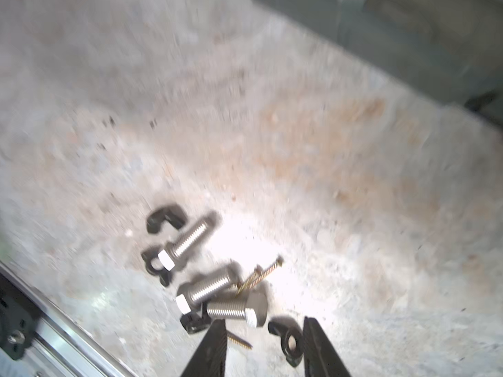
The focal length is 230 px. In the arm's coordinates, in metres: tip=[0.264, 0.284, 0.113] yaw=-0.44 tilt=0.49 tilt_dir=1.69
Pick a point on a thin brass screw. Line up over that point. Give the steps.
Thin brass screw: at (276, 265)
Spot straight below the gripper: (295, 258)
Offset right in the image ≈ -0.016 m
Offset up in the image ≈ -0.006 m
Image right, in the arm's axes = (cos(yaw), sin(yaw)) = (cos(-0.44), sin(-0.44)) = (0.905, -0.426)
Image up, in the arm's axes = (-sin(yaw), cos(yaw)) = (0.426, 0.905)
Move = offset right × image right + offset up × image up = -0.016 × (0.905, -0.426) + (-0.006) × (0.426, 0.905) = (-0.017, 0.001) m
Target = tip + move = (0.264, 0.284) + (-0.017, 0.001) = (0.247, 0.285) m
Distance to move = √((-0.017)² + 0.001²) = 0.017 m
Already lined up (within 0.02 m)? 0.017 < 0.02, so yes
